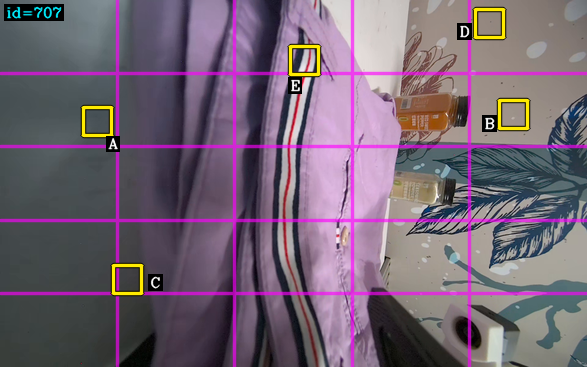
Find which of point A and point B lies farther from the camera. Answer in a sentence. Comparing point A with point B, the object at greater depth is point B.
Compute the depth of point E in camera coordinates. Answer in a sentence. Measured from the camera, point E is 8.4 cm away.
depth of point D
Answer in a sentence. Point D sits 38.6 cm from the camera.
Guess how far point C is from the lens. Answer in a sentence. Looking through the camera, point C is about 7.1 cm away.
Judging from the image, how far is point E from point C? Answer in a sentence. Going straight from point E to point C covers 10.1 cm.
